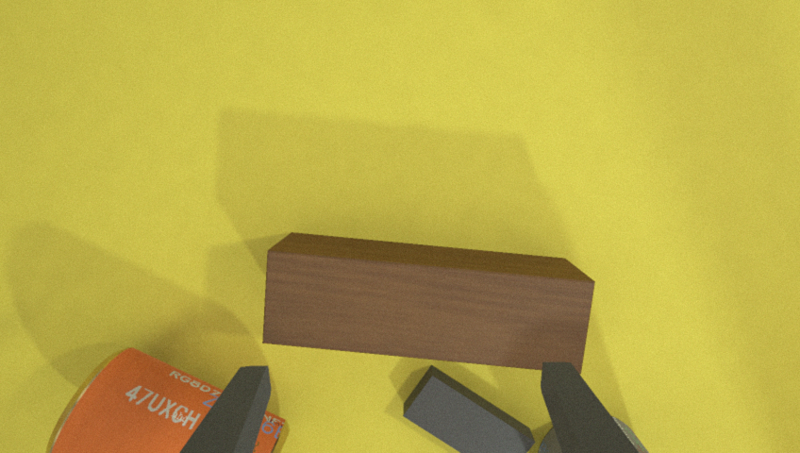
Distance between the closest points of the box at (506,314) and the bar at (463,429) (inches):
1.0 inches
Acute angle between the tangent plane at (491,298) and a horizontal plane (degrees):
0°
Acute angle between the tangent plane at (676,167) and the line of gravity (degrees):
90°
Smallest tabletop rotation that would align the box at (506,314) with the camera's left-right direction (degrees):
5°
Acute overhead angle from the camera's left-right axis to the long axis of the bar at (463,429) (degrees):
34°
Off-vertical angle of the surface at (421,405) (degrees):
90°
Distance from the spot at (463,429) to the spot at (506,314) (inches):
3.8 inches
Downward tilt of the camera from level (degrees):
81°
